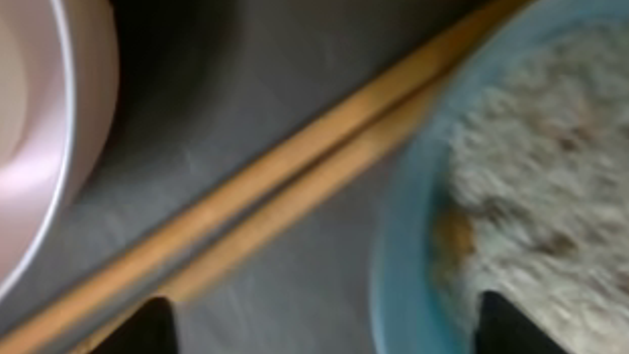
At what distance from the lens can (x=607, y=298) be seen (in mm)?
166

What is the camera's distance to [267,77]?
0.162 metres

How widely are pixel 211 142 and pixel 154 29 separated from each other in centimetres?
3.2

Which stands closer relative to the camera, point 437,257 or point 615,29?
point 615,29

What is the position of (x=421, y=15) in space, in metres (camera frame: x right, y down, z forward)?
(0.025, -0.038, 0.153)

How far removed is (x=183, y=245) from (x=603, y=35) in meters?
0.117

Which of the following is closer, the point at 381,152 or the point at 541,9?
the point at 541,9

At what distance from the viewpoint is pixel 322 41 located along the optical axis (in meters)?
0.158

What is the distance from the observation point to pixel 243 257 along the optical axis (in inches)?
6.94

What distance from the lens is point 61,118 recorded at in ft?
0.561

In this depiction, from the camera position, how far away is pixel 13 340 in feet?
0.630

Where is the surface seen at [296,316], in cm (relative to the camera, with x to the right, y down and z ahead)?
(-0.5, 3.7, 17.9)

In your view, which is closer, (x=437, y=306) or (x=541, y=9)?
(x=541, y=9)

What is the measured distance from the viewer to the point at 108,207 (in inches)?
7.00

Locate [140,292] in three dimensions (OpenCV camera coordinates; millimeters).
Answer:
(-47, 31, 183)

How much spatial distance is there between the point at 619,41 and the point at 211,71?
9.8cm

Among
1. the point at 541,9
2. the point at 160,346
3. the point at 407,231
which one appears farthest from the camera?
the point at 407,231

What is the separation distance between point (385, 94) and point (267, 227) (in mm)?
46

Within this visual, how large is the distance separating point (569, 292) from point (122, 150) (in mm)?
120

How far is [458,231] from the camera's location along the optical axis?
0.166m

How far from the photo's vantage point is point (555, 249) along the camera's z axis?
16.4 centimetres

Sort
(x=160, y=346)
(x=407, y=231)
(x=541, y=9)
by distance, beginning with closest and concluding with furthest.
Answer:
(x=160, y=346) < (x=541, y=9) < (x=407, y=231)

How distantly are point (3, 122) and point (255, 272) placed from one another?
0.240 ft
